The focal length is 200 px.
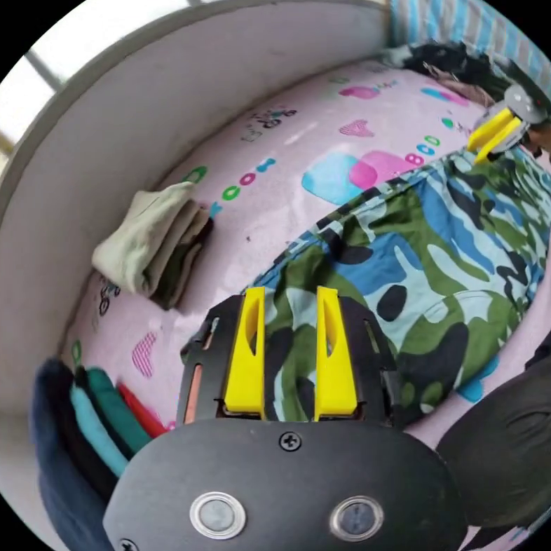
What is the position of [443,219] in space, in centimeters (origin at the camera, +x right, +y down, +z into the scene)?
(28.0, -10.1, 25.3)

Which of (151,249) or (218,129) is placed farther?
(218,129)

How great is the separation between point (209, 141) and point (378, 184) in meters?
0.560

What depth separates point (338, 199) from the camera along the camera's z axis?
0.358m

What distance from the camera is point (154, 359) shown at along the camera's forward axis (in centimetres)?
35.6

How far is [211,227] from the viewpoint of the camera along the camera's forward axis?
1.378 feet

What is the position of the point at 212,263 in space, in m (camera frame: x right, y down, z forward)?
(-0.128, -0.025, 0.390)

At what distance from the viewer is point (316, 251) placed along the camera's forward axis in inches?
11.56

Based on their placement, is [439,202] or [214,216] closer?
[439,202]

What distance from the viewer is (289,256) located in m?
0.312

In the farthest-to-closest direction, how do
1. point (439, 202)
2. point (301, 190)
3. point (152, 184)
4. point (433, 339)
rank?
point (152, 184) > point (301, 190) > point (439, 202) > point (433, 339)

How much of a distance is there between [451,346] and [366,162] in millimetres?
393

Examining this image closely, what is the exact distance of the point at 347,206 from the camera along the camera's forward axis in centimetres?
31.2

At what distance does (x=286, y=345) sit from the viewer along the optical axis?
0.899 ft

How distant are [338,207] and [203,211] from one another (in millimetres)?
266

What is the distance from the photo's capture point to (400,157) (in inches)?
13.71

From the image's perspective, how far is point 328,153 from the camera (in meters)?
0.427

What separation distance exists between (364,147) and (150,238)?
0.504 m

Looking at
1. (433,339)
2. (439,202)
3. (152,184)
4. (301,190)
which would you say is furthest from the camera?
(152,184)

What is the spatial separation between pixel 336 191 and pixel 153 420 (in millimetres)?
611

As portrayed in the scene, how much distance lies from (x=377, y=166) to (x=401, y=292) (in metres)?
0.289

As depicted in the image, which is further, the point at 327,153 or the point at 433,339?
the point at 327,153

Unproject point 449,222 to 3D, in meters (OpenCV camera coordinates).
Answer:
(0.291, -0.097, 0.248)
